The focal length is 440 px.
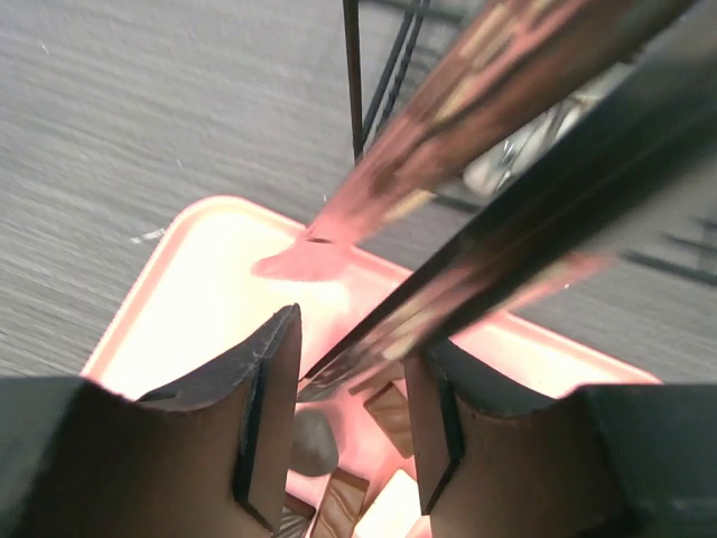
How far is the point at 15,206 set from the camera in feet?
0.919

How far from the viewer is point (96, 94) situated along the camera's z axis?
11.95 inches

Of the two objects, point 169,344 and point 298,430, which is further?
point 169,344

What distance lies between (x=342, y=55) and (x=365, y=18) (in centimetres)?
3.7

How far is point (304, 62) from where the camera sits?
12.05 inches

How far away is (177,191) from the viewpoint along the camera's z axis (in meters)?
0.280

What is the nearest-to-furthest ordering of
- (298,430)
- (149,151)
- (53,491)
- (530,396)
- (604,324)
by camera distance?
(53,491) → (530,396) → (298,430) → (604,324) → (149,151)

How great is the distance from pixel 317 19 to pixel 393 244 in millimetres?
182

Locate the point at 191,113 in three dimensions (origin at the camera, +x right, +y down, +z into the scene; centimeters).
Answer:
(-11.5, -10.5, 29.6)

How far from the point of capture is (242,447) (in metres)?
0.076

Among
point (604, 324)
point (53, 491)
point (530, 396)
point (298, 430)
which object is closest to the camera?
point (53, 491)

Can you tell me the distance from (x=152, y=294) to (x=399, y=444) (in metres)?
0.163

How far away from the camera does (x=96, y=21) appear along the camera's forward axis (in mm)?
322

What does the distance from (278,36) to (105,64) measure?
125 mm

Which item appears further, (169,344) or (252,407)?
(169,344)

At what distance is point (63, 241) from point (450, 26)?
29.6 cm

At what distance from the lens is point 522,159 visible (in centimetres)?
21.4

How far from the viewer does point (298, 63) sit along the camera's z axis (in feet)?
1.004

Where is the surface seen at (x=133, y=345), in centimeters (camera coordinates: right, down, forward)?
(-12.9, 4.4, 24.9)

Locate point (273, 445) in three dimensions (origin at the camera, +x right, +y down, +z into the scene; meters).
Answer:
(-0.019, 0.039, 0.096)

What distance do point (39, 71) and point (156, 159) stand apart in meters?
0.120

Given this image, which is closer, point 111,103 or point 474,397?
point 474,397

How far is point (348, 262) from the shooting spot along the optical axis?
0.259 m
